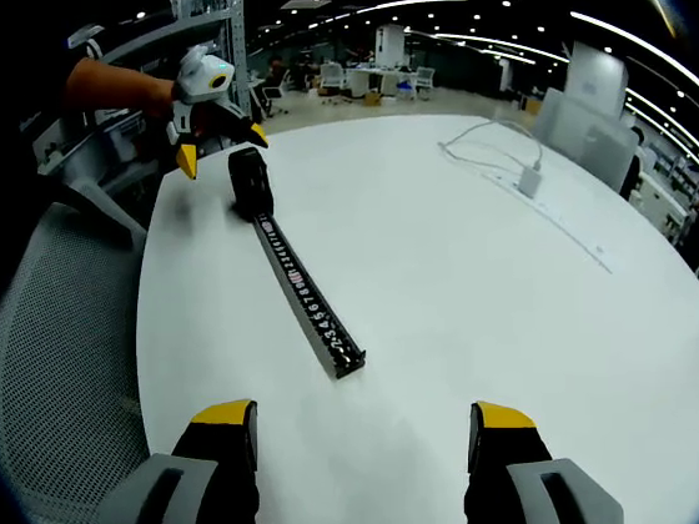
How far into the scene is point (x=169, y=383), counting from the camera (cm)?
~16.8 centimetres.
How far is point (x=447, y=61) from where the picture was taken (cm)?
~398.5 centimetres.
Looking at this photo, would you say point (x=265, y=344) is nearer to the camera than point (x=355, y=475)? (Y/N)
N.
